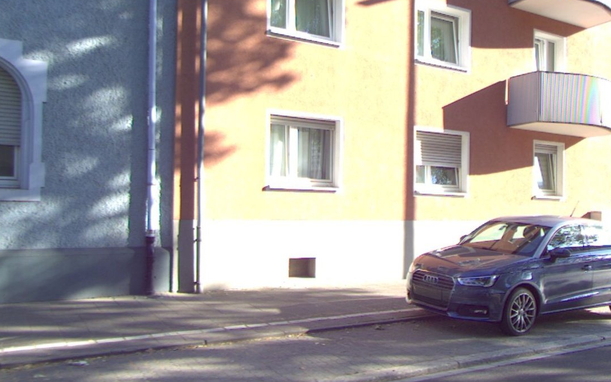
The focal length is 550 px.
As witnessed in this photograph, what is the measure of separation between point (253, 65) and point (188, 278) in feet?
12.1

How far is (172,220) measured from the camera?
8.98 m

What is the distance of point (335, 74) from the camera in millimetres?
10598

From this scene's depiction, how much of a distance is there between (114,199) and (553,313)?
6.81m

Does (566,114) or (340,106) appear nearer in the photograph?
(340,106)

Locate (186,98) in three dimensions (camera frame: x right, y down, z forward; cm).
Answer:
(-195, -145, 914)

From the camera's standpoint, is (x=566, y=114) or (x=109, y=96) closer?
(x=109, y=96)

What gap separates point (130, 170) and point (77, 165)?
778mm

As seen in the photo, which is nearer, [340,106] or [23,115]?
[23,115]

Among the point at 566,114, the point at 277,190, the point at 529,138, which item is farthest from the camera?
the point at 529,138

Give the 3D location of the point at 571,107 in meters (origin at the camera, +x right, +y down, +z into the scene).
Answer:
(6.00, -1.80, 12.44)

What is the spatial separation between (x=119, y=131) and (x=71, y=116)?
2.36 ft

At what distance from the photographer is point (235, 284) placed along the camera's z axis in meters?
9.41

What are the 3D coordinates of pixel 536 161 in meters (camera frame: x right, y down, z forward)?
(5.95, -0.72, 14.22)

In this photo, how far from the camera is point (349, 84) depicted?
10.8 meters

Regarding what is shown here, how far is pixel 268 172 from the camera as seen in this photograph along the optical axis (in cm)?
1015

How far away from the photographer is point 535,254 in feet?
23.6

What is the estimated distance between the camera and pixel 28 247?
316 inches

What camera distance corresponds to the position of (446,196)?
39.4 feet

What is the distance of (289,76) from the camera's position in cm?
1008

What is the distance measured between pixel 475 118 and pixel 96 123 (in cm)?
809

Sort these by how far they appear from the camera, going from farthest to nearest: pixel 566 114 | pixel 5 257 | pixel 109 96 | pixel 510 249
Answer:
pixel 566 114
pixel 109 96
pixel 5 257
pixel 510 249

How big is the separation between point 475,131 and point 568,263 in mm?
5608
